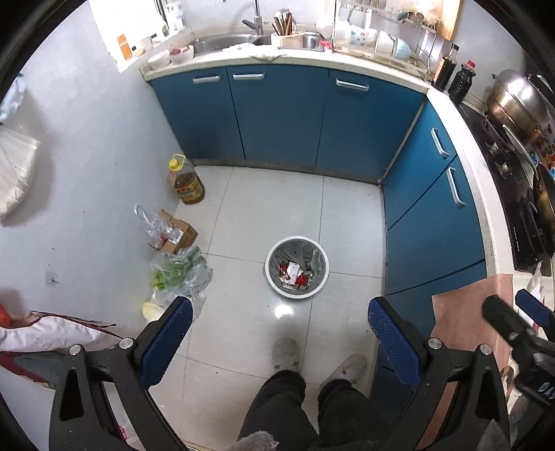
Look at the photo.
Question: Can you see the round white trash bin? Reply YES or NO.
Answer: YES

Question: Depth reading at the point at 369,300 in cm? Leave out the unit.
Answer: 98.0

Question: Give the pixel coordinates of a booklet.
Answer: not in frame

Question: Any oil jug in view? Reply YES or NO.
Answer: YES

